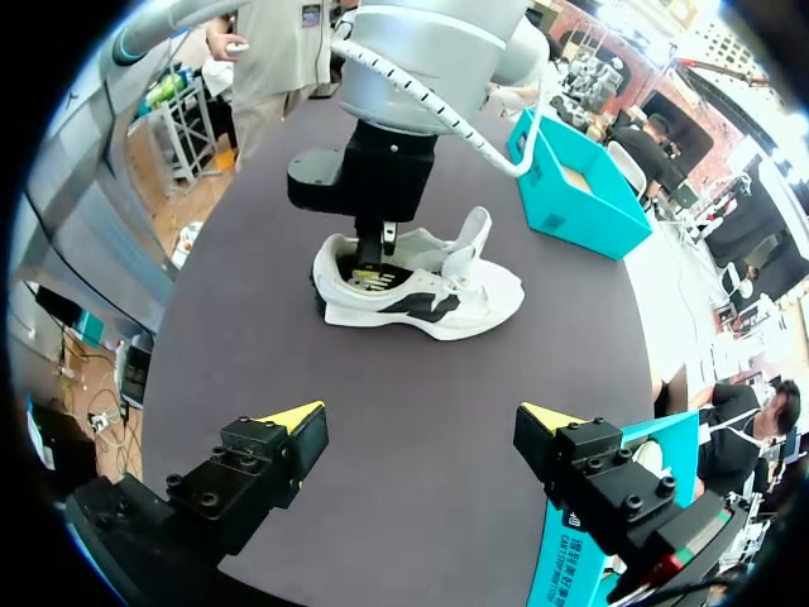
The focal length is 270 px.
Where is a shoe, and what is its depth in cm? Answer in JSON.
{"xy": [436, 287], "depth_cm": 29.9}
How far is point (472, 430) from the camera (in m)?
0.33
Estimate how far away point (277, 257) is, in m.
0.37
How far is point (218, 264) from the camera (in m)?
0.34
